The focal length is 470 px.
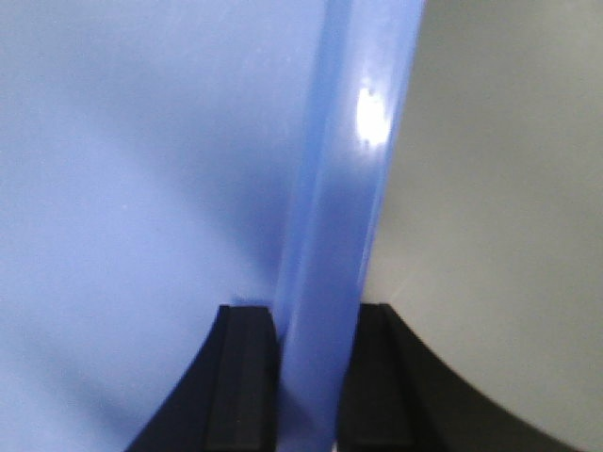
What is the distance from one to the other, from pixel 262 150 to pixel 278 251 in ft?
0.101

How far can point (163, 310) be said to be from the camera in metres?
0.148

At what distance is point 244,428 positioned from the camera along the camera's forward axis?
7.1cm

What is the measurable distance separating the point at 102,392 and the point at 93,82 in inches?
3.89

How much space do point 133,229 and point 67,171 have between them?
26mm

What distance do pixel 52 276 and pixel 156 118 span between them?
0.196ft

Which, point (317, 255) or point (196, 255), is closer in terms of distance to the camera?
point (317, 255)

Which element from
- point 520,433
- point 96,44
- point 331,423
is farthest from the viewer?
point 96,44

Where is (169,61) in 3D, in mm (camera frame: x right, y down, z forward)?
(-38, -43, 135)

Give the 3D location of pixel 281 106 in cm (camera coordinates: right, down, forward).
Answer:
(-0.6, -3.0, 13.3)

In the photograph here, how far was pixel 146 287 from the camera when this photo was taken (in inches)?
5.78

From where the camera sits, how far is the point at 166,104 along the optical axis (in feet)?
0.450

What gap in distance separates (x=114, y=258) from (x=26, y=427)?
6.8 centimetres

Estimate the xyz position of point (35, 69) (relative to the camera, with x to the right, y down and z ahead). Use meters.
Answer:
(-0.077, -0.041, 0.137)

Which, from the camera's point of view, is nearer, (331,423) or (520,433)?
(520,433)

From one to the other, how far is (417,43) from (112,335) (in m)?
0.181

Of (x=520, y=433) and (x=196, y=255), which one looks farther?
(x=196, y=255)

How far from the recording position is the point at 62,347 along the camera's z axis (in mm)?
151

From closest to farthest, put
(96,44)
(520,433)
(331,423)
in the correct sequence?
(520,433), (331,423), (96,44)

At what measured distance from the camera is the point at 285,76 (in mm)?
131

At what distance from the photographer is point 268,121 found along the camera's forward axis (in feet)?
0.441

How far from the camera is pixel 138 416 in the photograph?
0.508 feet

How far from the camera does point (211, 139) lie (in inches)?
5.42
